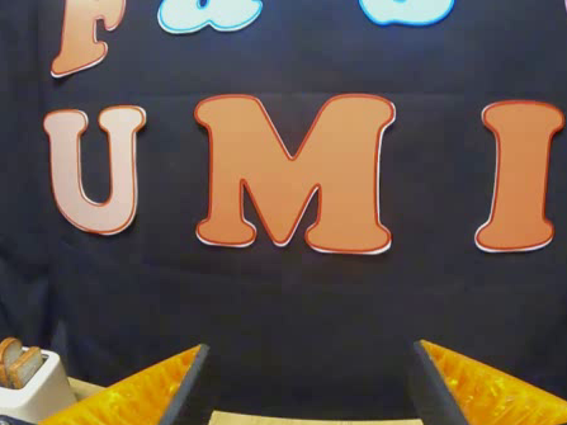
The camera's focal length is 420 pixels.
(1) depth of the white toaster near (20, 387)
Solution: 0.493 meters.
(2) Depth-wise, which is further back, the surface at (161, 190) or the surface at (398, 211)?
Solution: The surface at (161, 190).
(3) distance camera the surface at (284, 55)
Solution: 0.672 meters.
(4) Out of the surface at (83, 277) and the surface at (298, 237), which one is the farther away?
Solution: The surface at (83, 277).
